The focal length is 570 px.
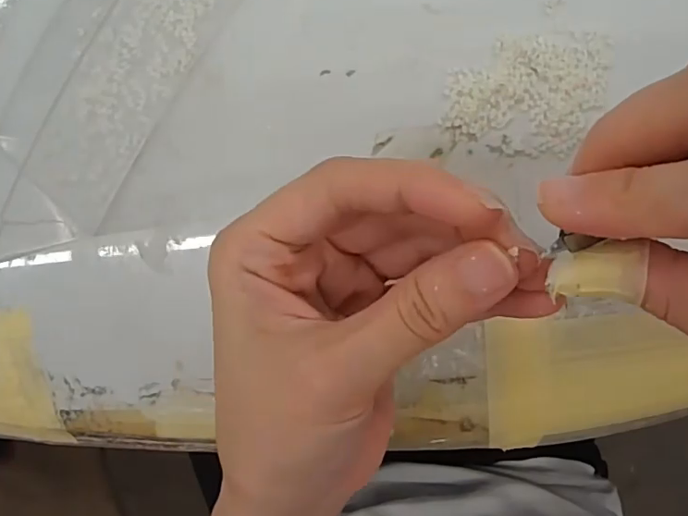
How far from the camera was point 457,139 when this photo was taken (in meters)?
0.208

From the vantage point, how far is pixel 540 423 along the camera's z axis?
0.718 feet

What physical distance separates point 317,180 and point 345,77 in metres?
0.090

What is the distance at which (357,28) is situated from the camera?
0.209 meters

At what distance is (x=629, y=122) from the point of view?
0.333ft

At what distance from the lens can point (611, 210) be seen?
0.325 feet

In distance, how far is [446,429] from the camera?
223mm

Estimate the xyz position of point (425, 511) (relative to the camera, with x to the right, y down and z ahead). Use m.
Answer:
(0.048, 0.164, 0.336)

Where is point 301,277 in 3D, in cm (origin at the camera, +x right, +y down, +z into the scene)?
(-1.1, 0.5, 15.3)

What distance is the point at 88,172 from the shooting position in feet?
0.757

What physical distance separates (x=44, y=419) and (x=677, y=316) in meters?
0.276

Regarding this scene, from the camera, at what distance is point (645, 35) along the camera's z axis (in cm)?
19.1

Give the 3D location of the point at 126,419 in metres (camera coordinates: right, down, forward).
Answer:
(-0.103, 0.077, 0.247)

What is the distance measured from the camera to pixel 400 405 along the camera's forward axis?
22.3 centimetres
